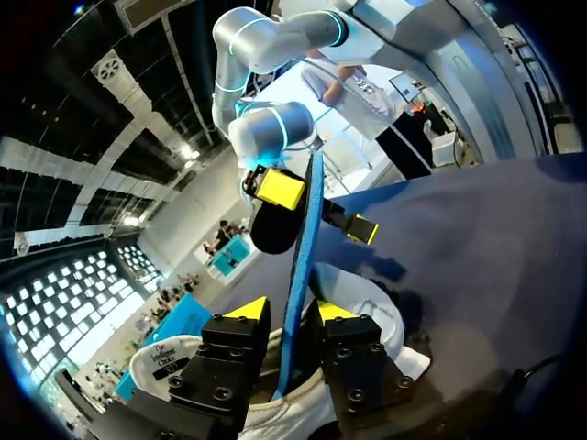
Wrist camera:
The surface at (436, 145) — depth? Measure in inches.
Approx. 58.7 in
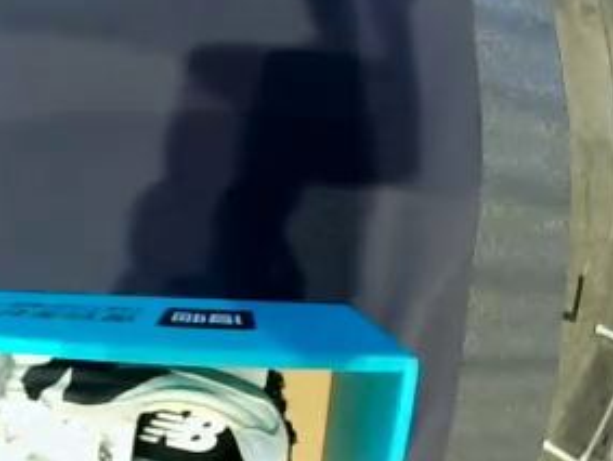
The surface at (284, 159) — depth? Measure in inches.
Approx. 13.5 in
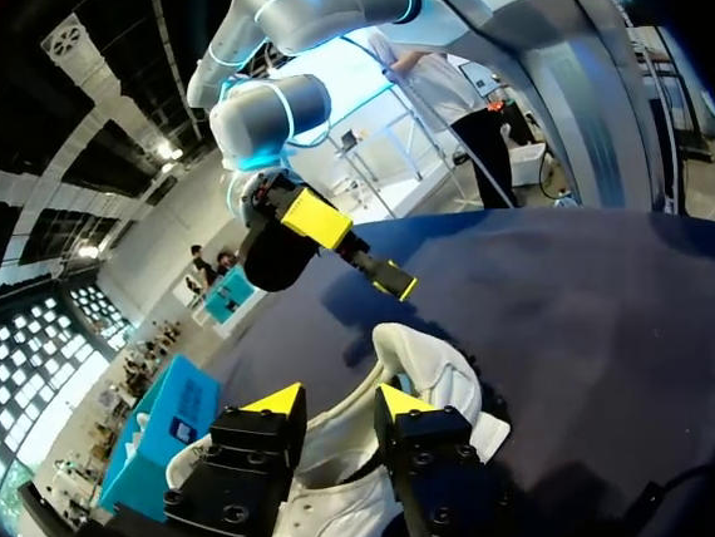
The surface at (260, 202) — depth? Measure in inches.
Approx. 7.7 in
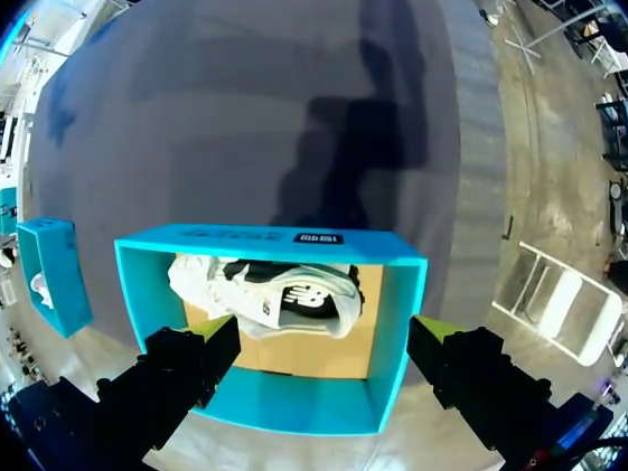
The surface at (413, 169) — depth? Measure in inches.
Approx. 12.7 in
